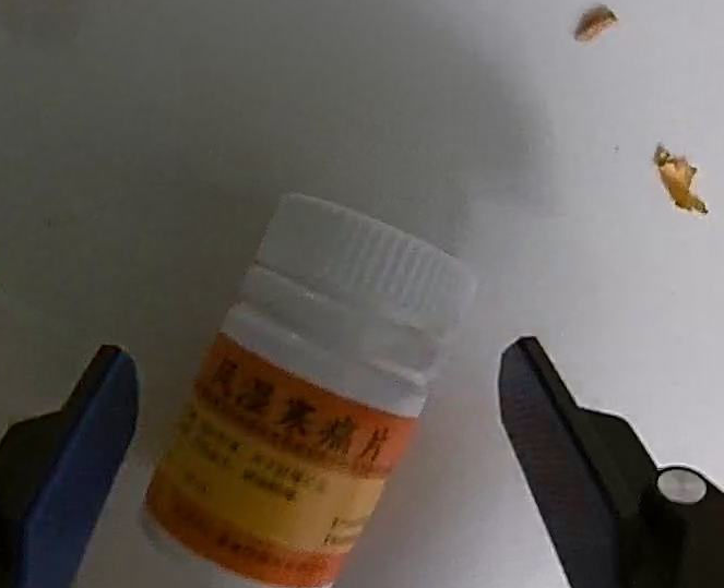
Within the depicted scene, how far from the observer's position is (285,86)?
0.480 ft

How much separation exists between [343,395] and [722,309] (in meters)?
0.097

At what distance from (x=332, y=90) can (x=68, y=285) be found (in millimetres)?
77

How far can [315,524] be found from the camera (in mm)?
108

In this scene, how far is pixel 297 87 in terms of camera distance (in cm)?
14.6

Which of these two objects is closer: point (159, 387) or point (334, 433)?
point (334, 433)

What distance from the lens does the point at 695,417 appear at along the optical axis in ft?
0.472

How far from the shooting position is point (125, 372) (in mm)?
111

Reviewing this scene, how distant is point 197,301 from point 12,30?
8.8cm

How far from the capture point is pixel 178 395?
0.476ft

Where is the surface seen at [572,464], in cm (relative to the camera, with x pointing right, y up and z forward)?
(3.0, -2.5, 9.0)

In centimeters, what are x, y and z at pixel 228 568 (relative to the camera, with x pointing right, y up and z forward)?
(-2.1, -4.7, 10.5)

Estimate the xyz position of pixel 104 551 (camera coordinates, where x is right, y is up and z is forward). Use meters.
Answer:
(-0.060, -0.064, 0.144)

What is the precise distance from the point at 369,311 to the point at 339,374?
11mm

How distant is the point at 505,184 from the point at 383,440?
0.215 ft

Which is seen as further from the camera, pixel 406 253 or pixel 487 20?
pixel 487 20

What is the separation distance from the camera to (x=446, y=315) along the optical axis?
0.375ft

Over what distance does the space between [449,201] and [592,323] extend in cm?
4.3

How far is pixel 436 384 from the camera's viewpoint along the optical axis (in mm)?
145

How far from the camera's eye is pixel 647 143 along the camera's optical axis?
5.73 inches

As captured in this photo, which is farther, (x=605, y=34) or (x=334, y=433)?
(x=605, y=34)
